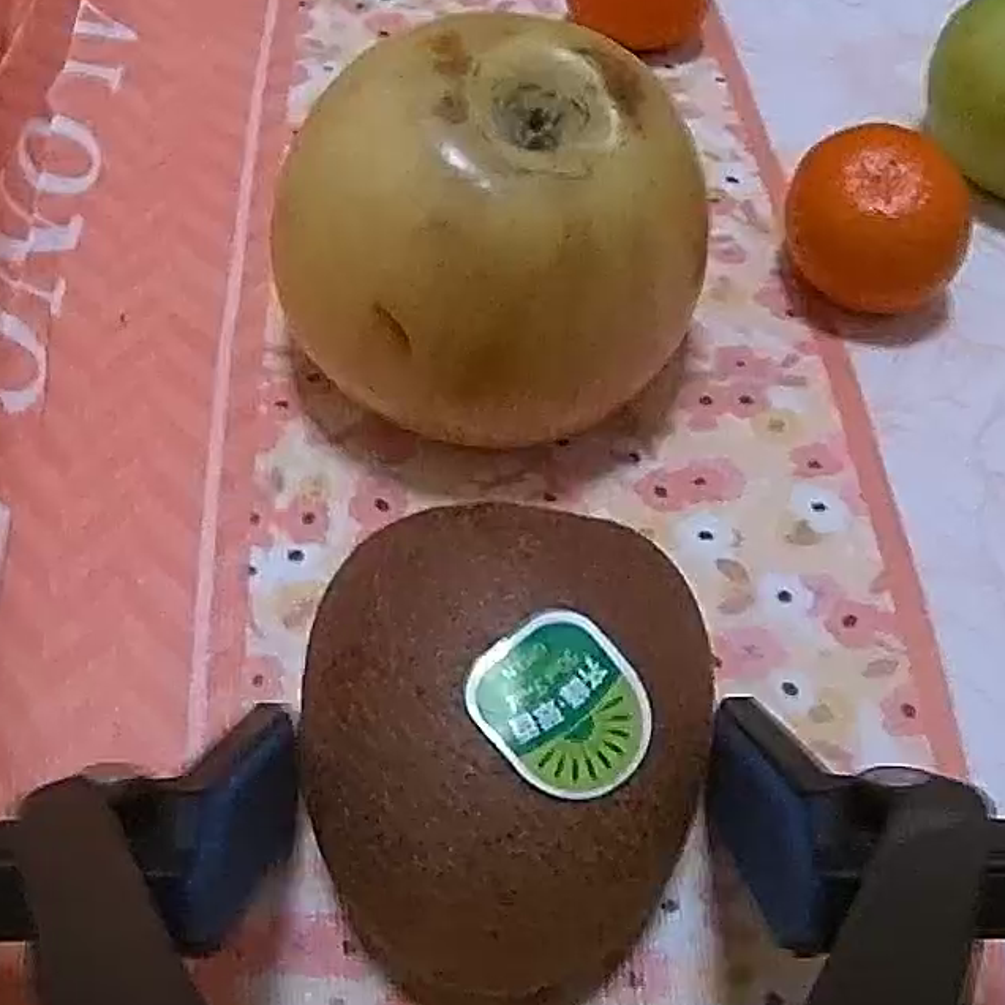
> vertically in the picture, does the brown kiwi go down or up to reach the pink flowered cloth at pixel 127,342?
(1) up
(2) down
1
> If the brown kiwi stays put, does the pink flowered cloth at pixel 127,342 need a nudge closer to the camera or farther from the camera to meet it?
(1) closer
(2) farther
1
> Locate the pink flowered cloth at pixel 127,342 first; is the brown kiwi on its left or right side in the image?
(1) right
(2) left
1
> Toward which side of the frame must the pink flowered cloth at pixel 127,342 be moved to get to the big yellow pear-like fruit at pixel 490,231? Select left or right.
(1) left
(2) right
2
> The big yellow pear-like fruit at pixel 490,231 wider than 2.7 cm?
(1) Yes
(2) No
1
